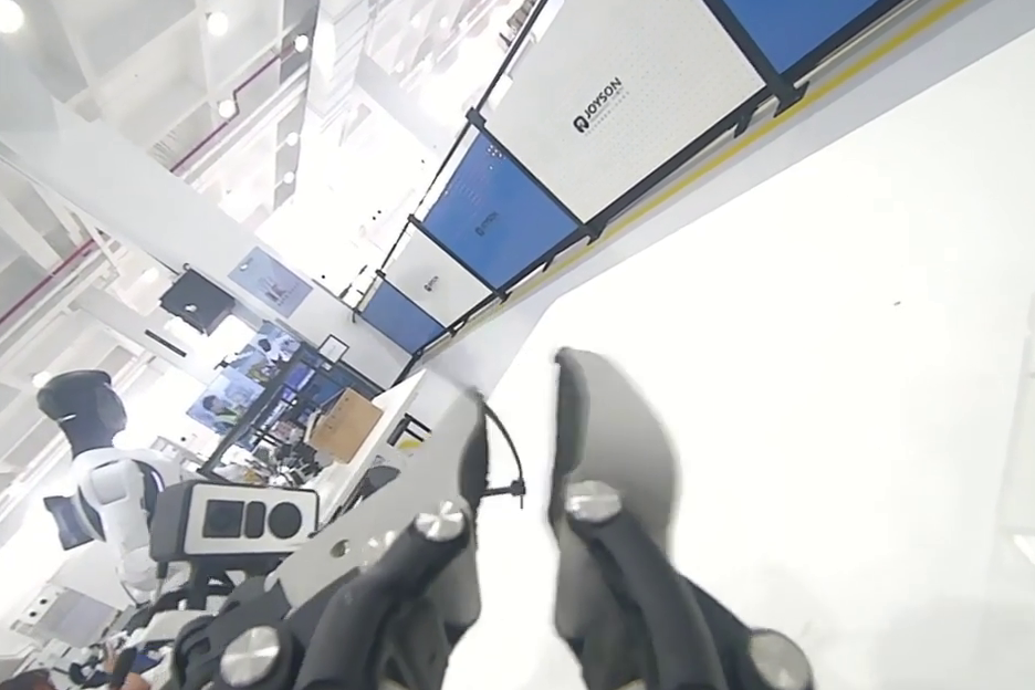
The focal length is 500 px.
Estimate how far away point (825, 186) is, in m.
0.384
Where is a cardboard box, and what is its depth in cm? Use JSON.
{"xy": [345, 426], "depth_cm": 170.4}
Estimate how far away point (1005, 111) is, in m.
0.286
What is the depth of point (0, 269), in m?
4.118
